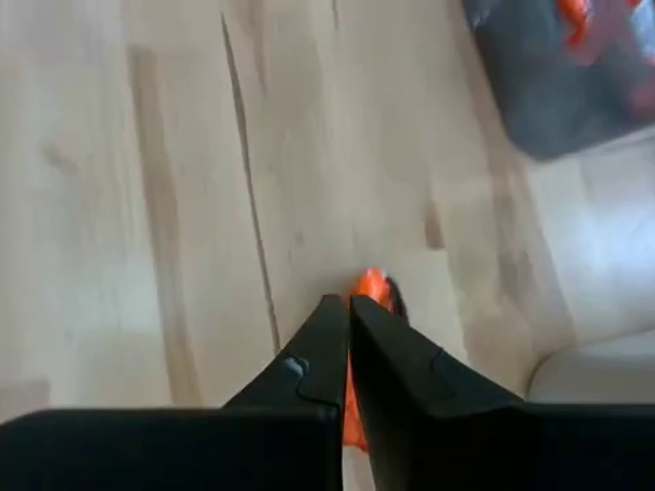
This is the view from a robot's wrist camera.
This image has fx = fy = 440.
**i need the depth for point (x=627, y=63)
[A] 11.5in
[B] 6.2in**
B

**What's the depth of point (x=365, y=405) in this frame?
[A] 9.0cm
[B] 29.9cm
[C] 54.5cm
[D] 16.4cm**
A

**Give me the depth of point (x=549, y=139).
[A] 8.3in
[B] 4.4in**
A

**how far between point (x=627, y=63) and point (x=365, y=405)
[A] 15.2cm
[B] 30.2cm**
A

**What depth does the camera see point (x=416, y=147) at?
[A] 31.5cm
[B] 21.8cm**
B

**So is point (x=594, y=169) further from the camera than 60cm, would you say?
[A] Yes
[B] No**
B

